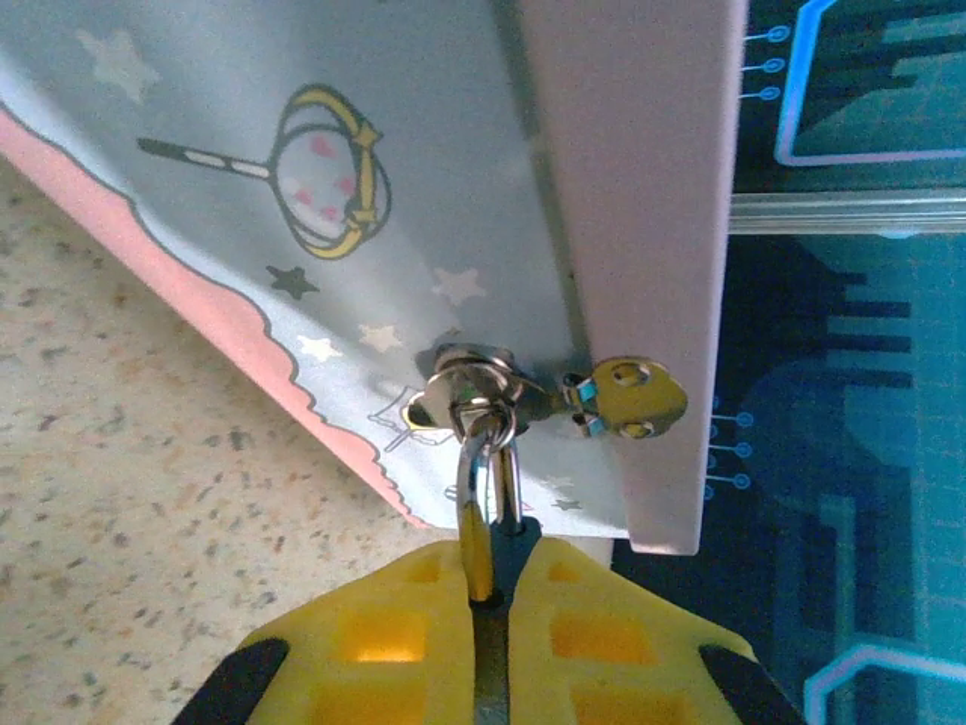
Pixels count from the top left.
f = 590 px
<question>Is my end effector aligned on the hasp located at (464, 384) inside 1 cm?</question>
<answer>No</answer>
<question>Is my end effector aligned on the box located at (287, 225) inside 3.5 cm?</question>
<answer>No</answer>
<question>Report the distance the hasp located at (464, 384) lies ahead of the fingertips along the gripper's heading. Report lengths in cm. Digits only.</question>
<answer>0.9</answer>
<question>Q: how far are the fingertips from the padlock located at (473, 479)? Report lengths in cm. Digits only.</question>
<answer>2.1</answer>
